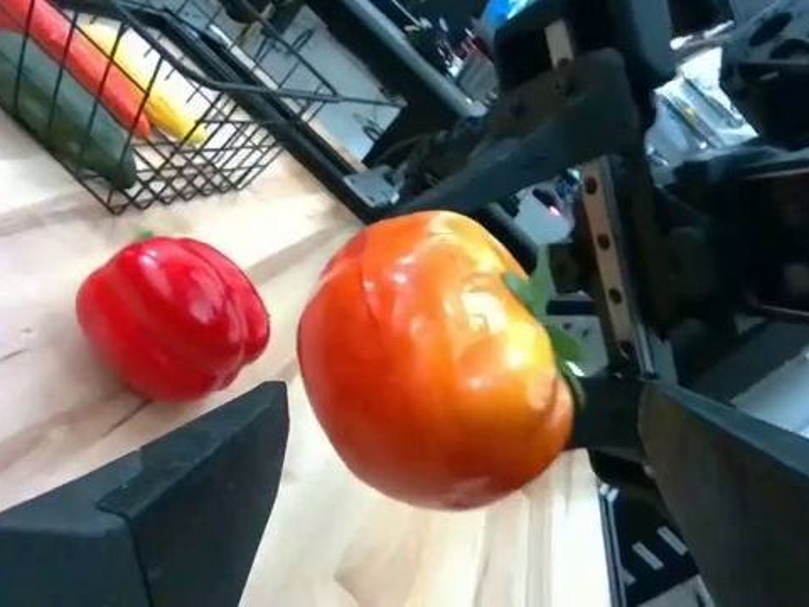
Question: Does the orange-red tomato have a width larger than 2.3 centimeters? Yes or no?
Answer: yes

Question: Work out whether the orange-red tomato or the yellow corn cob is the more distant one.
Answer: the yellow corn cob

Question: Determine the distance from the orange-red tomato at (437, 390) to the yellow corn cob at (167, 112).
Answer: roughly 45.7 centimeters

